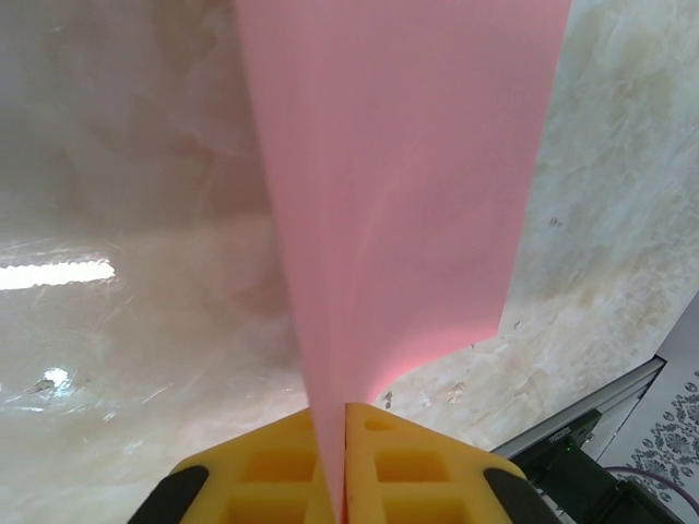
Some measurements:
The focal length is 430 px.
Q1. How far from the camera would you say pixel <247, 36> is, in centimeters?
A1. 9.9

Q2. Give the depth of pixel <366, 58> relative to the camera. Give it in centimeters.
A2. 11.8

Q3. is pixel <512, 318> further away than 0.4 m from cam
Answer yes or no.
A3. no

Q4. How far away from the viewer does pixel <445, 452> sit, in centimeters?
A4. 6.9

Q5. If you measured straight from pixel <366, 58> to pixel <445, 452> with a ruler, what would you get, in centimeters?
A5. 10.1

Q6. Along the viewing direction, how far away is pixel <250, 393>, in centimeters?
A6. 16.1

